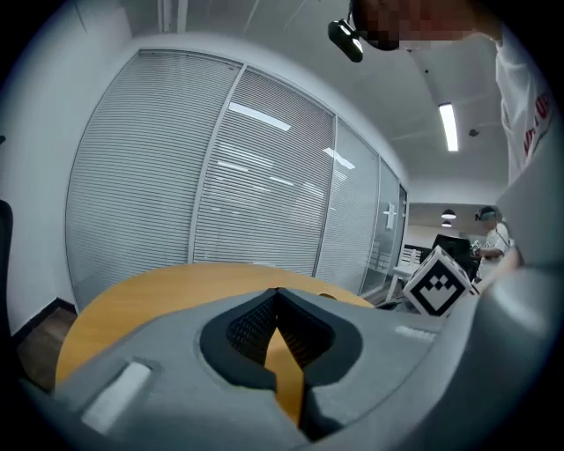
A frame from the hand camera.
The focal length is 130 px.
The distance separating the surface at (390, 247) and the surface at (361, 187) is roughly 1.70 m.
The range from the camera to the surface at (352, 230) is 1.51 m.
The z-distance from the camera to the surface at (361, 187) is 1.55 m.
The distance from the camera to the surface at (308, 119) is 1.09 m.
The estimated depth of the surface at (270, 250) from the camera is 1.04 m.
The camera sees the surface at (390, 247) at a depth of 2.27 m.
